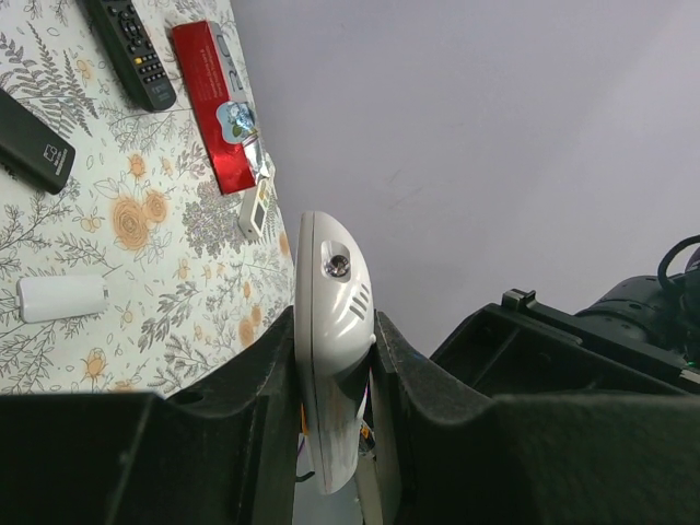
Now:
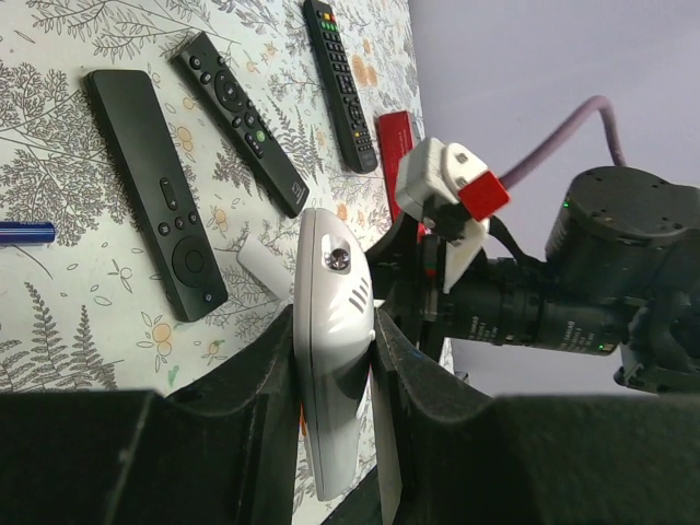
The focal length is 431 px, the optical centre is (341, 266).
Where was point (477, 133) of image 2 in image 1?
[300, 42]
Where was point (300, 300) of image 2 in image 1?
moved
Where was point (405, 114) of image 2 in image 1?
[205, 25]
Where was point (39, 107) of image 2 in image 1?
out of view
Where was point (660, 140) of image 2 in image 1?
[474, 53]
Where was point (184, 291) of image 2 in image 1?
out of view
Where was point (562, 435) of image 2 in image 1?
on the gripper
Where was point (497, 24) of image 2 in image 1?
out of view
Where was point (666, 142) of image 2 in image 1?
[480, 55]
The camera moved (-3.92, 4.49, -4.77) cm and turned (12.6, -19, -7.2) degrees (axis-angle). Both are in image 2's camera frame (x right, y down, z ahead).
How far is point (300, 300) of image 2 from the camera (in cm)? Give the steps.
In image 1: it moved, so can't triangulate
Depth by eye ≈ 11.1 cm
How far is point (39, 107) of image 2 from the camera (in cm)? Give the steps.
In image 1: out of view, so can't triangulate
Depth by eye ≈ 21.0 cm
